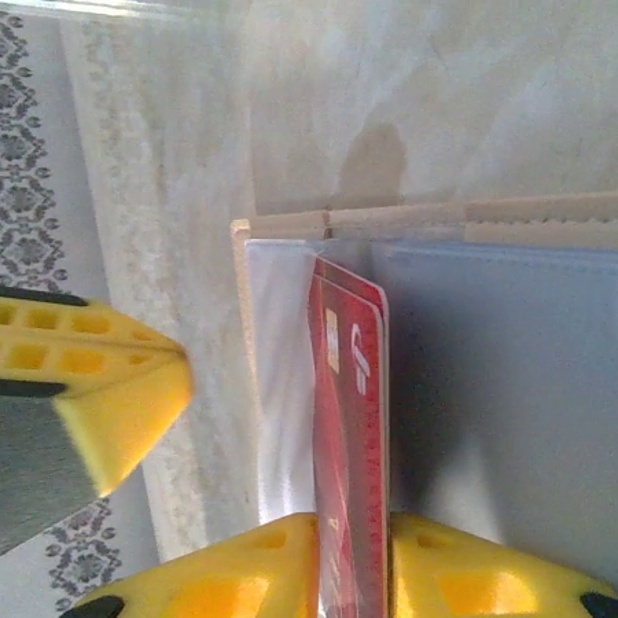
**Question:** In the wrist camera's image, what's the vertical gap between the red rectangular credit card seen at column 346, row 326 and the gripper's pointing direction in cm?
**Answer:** up: 3.6

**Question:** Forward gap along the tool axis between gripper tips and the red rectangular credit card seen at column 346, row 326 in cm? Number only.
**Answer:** 1.0

